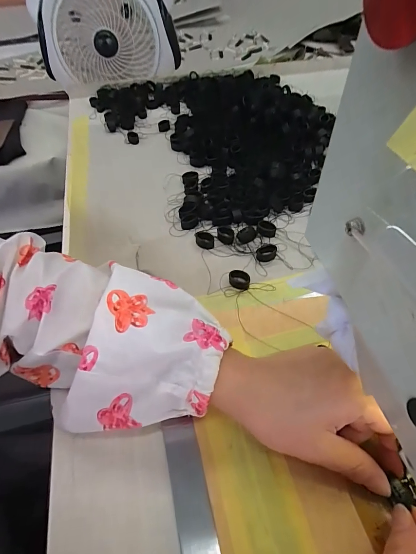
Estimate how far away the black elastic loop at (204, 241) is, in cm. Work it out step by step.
Endpoints: (195, 240), (214, 240)
Physical size ≈ 2.0 cm
Size in pixels = 214 − 195 = 19 px
Focal length ≈ 330 px
Depth = focal length × physical size ÷ size in pixels = 330 × 2.0 ÷ 19 = 34.7 cm
